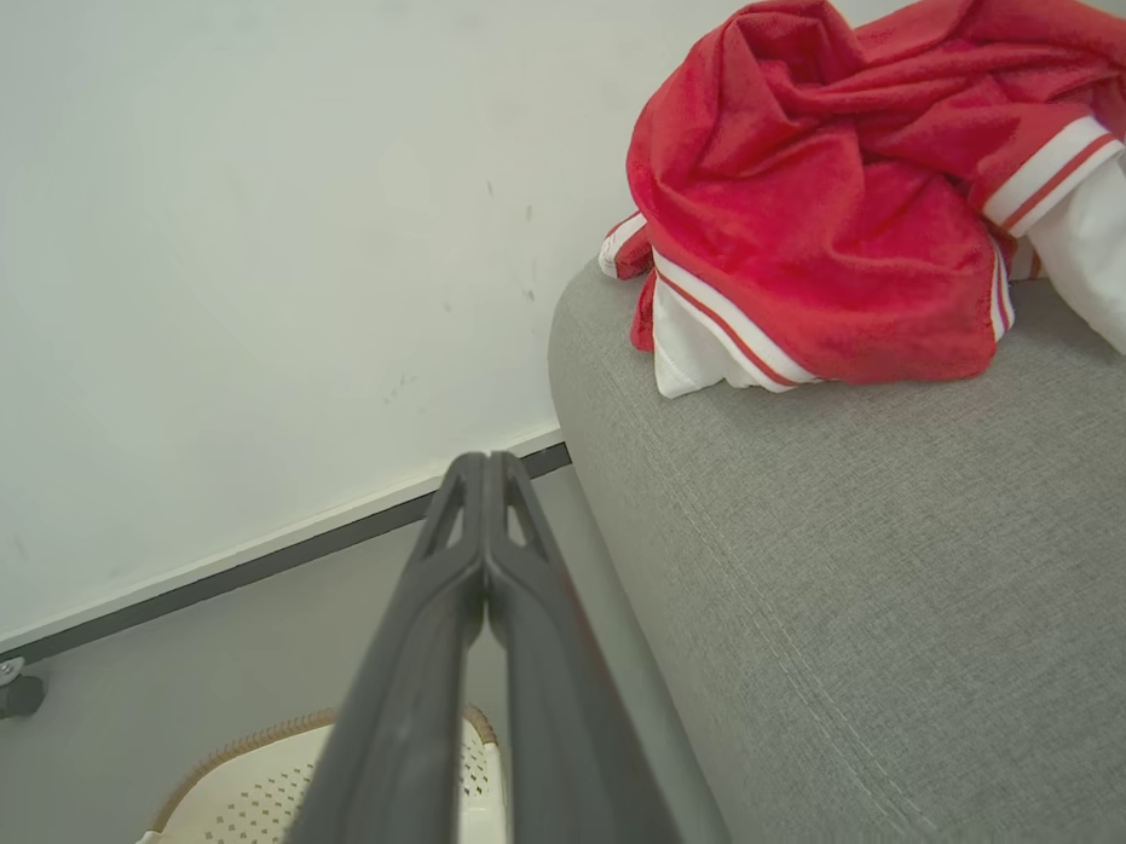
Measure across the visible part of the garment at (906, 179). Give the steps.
Real size ≈ 15.1 cm
Edge pixels: (887, 17), (930, 378)
Size in the image = sqrt((930 - 887)^2 + (378 - 17)^2) = 364 px
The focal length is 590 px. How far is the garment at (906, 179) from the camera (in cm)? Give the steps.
Distance from the camera = focal length * real size / size in the image = 590 * 15.1 / 364 = 24.5 cm
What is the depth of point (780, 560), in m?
0.237
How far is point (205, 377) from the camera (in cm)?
69.7
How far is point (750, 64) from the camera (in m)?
0.244
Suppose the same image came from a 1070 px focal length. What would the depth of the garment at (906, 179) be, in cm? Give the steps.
Distance from the camera = focal length * real size / size in the image = 1070 * 15.1 / 364 = 44.4 cm
